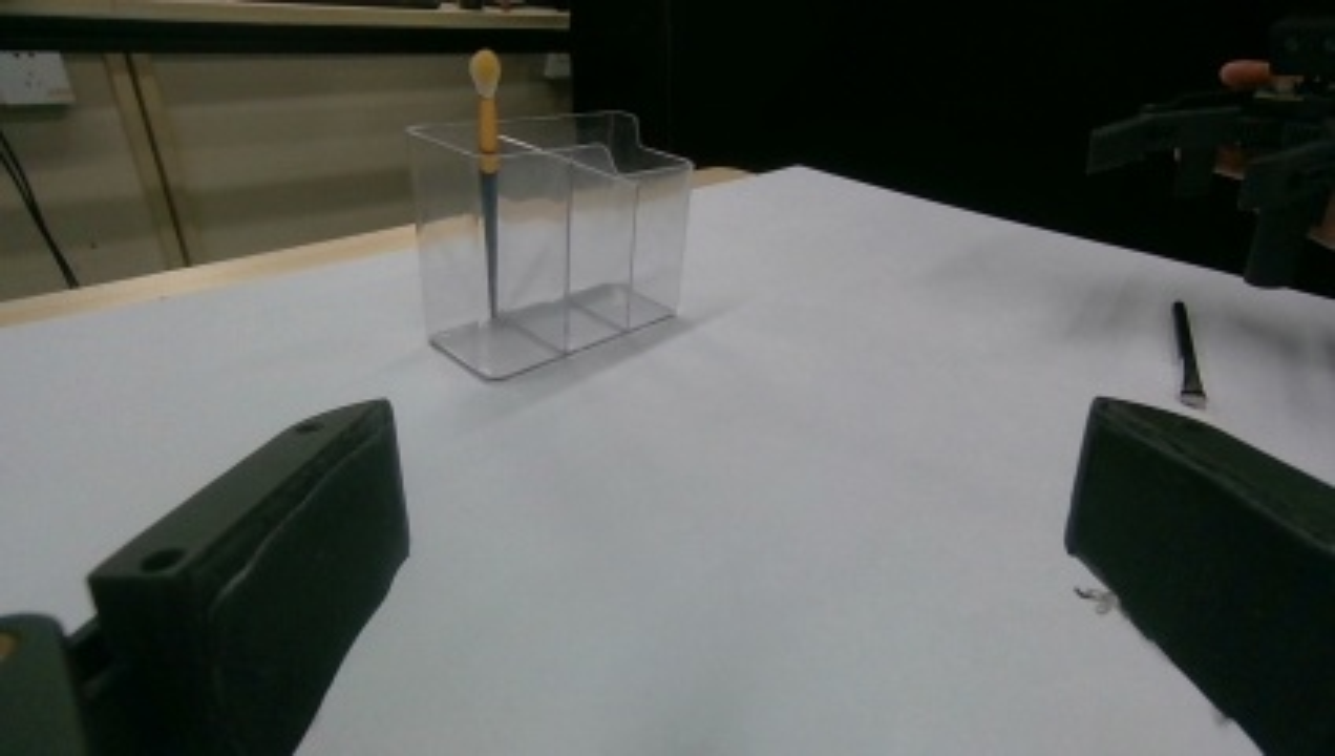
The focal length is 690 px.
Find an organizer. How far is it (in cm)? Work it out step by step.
Position in the image: (571, 281)
Opposite edges: (418, 255), (685, 232)
Apparent size = sqrt((685 - 418)^2 + (255 - 232)^2) = 268 px
Real size: about 13.3 cm
Depth = focal length * real size / apparent size = 690 * 13.3 / 268 = 34.2 cm
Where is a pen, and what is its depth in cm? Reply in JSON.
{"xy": [1194, 389], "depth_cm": 35.4}
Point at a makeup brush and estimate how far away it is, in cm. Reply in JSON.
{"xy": [483, 67], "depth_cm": 22.8}
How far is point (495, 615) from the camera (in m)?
0.199
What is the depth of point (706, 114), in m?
1.523
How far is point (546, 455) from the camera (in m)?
0.267
